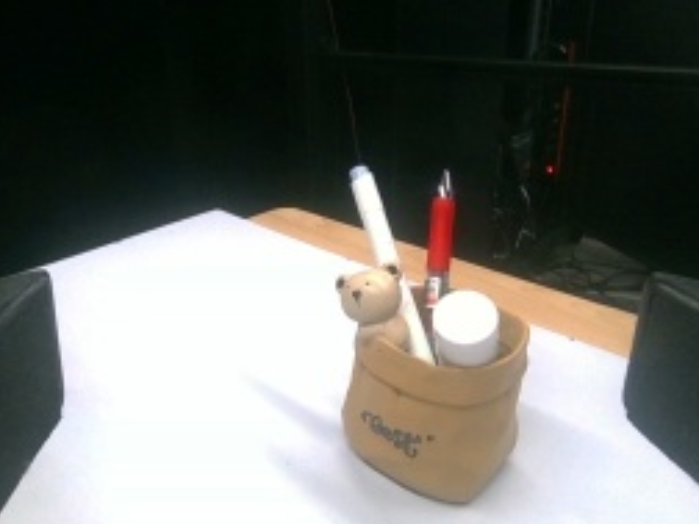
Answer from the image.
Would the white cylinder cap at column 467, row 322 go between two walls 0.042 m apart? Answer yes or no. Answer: Yes.
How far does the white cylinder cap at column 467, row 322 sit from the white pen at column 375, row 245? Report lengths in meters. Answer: 0.079
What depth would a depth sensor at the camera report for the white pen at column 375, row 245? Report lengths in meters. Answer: 0.305
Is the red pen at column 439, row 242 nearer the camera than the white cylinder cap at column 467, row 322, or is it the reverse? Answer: white cylinder cap
